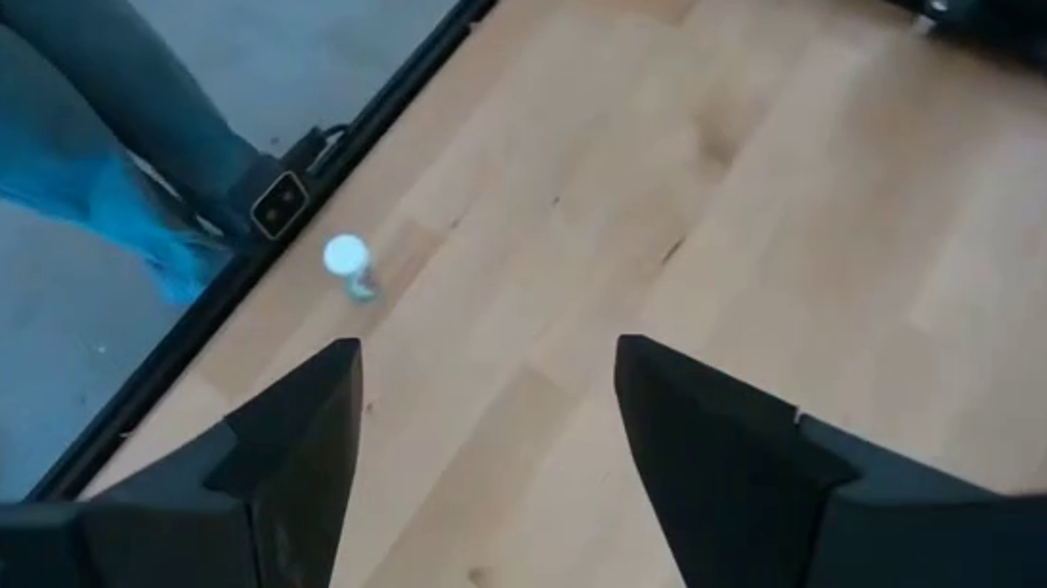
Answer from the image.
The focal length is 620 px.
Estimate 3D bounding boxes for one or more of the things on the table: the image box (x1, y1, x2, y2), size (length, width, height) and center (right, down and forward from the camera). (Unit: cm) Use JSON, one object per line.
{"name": "small white-capped vial", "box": [325, 235, 378, 302], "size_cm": [2.5, 2.5, 6.3], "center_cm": [-10.9, -1.2, 40.6]}

